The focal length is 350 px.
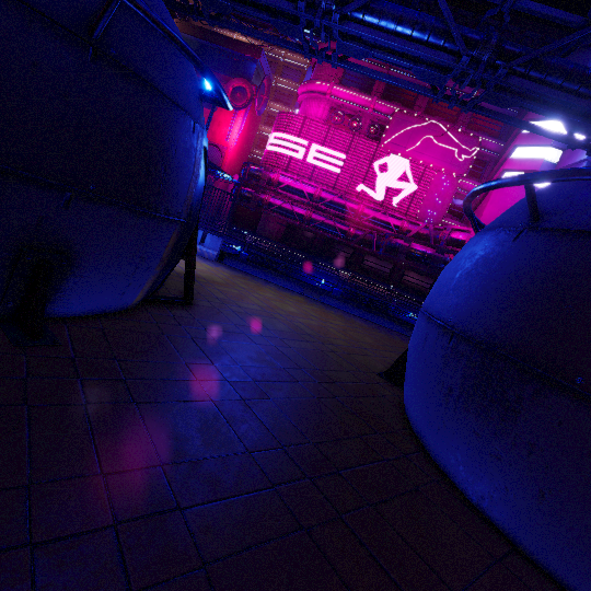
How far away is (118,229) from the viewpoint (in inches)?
173

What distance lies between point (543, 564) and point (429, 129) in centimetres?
4176

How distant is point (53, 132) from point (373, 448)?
505cm

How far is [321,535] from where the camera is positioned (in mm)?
2787

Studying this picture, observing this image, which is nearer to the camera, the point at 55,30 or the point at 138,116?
the point at 55,30

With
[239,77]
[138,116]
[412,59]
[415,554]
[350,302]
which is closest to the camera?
[415,554]

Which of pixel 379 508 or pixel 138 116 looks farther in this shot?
pixel 138 116

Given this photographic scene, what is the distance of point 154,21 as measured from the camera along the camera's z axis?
370 centimetres

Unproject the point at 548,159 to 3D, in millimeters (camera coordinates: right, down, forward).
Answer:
(23863, -12882, 33709)

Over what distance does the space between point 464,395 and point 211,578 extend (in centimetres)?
328

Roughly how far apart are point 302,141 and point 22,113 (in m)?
39.4

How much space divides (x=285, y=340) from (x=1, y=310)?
4766 millimetres

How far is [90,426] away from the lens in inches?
116

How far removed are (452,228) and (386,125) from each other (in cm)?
1397

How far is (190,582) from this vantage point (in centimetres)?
206

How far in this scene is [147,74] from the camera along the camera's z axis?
4.23m

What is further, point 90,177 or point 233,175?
point 233,175

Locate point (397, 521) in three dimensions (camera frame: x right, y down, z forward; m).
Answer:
(0.94, 2.10, 3.30)

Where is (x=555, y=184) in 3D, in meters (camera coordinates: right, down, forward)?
(3.62, -1.55, 4.98)

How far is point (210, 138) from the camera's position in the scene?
161 ft

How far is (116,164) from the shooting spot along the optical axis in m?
4.06

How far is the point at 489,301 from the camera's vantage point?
4.25 meters

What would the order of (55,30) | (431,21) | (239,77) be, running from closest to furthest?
(55,30), (431,21), (239,77)
